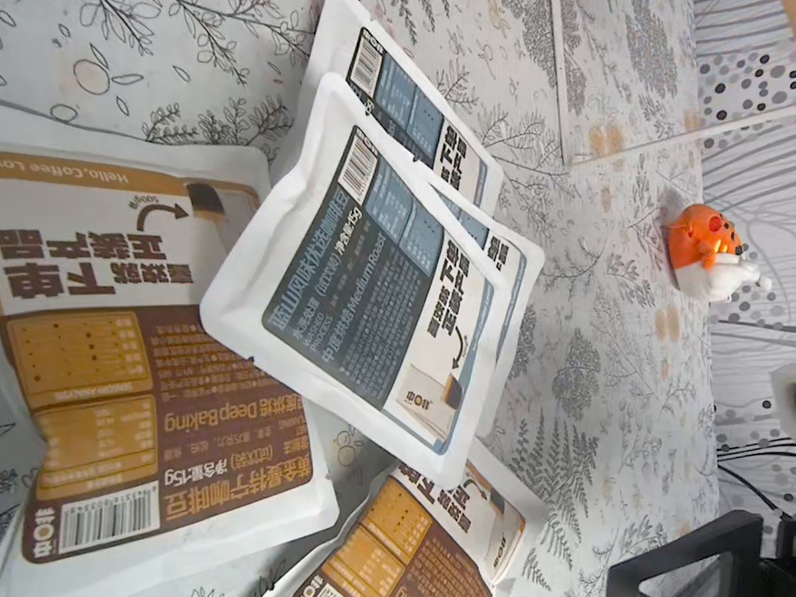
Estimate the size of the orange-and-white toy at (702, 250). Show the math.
Physical span ≈ 8.8 cm
Endpoints: (681, 214), (730, 297)
Apparent span = sqrt((730 - 681)^2 + (297 - 214)^2) = 96 px
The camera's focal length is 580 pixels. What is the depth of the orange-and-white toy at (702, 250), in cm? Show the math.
Depth = focal length * physical span / apparent span = 580 * 8.8 / 96 = 53.2 cm
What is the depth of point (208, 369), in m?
0.16
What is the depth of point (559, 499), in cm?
36.8
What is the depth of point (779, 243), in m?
0.71
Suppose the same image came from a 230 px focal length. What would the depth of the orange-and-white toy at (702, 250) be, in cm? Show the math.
Depth = focal length * physical span / apparent span = 230 * 8.8 / 96 = 21.1 cm
